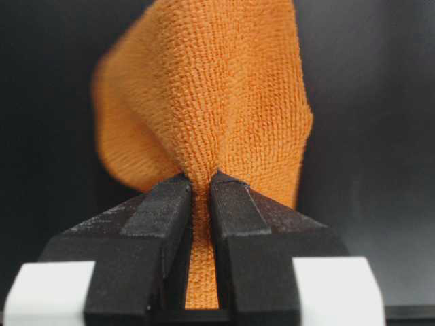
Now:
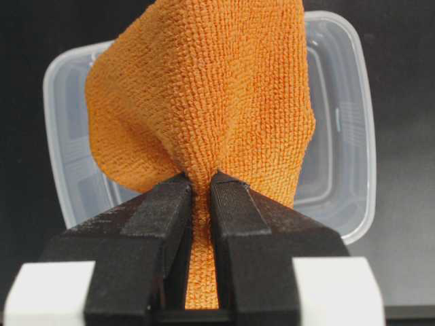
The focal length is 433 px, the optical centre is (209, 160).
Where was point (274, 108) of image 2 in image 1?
moved
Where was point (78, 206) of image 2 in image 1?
out of view
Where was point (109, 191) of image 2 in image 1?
out of view
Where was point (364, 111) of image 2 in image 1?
out of view
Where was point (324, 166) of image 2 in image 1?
out of view
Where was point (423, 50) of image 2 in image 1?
out of view
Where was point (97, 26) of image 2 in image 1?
out of view
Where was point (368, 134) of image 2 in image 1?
out of view
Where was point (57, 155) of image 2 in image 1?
out of view
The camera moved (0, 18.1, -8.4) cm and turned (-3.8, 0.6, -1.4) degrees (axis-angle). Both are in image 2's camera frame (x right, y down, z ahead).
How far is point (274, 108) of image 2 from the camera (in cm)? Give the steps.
In image 1: it moved, so can't triangulate
Depth by eye ≈ 16.9 cm
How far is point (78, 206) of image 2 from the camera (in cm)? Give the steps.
In image 1: out of view, so can't triangulate
Depth by eye ≈ 28.5 cm
